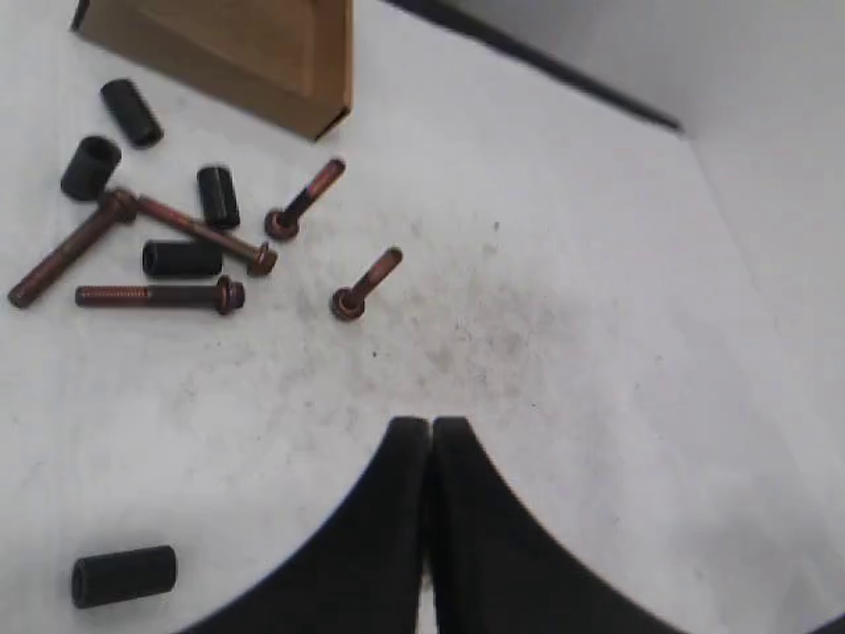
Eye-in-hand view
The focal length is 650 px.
To grasp the lone sleeve at 123,575, the gripper must open about 0.7 inches.
The lone sleeve at 123,575 is at a depth of 9.5 inches.
